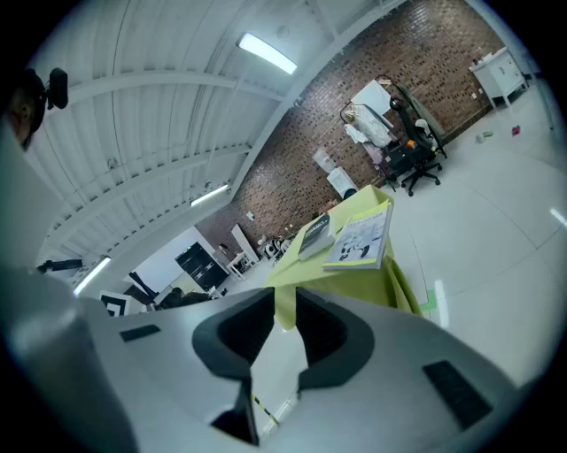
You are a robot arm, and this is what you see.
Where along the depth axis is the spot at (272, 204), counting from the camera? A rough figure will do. Its depth is about 398 centimeters.
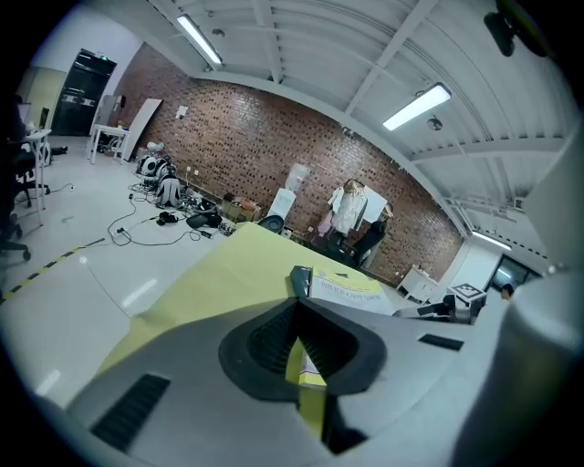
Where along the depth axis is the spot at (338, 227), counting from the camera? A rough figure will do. Its depth is about 218 centimeters.
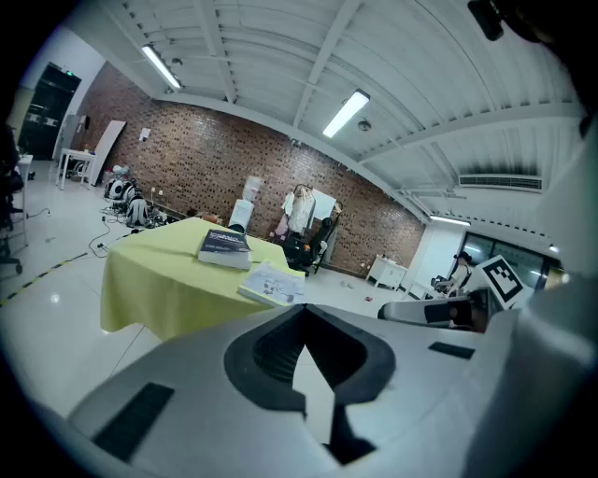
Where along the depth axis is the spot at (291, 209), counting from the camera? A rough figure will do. Its depth is about 267 centimeters.
